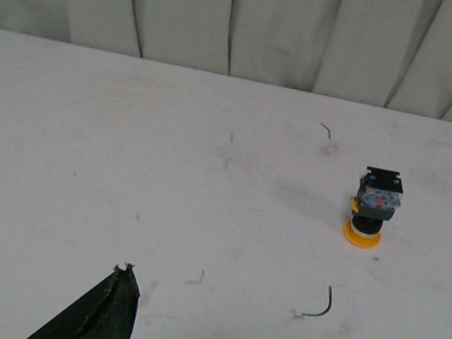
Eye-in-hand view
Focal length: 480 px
1. how much do we shift the wrist sideways to center the fingers on the yellow button at <372, 208>
Right by 7.4 cm.
2. How far ahead, along the approach direction, is the yellow button at <372, 208> from the gripper fingers?
28.7 cm.
